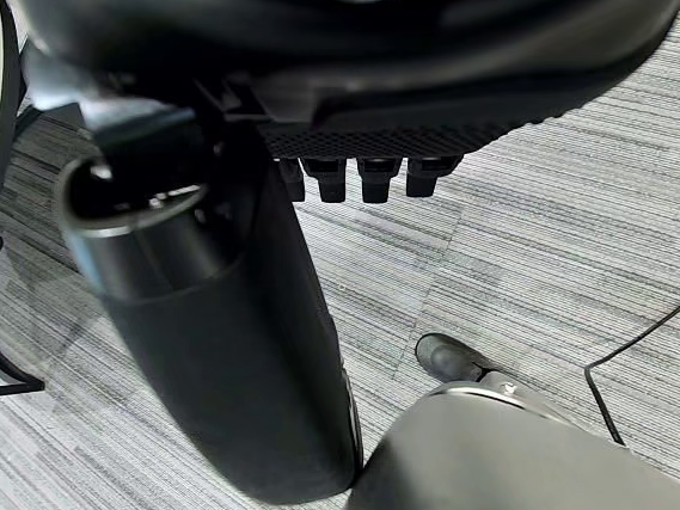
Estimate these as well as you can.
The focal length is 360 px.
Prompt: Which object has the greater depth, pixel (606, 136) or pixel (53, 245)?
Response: Between pixel (606, 136) and pixel (53, 245), the greater distance from the camera belongs to pixel (53, 245).

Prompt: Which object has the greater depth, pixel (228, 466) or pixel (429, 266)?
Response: Between pixel (228, 466) and pixel (429, 266), the greater distance from the camera belongs to pixel (429, 266).

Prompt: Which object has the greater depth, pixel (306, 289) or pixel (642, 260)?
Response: Between pixel (306, 289) and pixel (642, 260), the greater distance from the camera belongs to pixel (642, 260).

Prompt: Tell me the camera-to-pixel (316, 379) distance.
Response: In this image, the depth of pixel (316, 379) is roughly 2.5 in.

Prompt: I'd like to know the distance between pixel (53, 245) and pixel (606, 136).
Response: Pixel (53, 245) and pixel (606, 136) sit about 47.3 in from each other.

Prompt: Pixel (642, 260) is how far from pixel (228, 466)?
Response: Pixel (642, 260) lies at a distance from pixel (228, 466) of about 25.3 in.

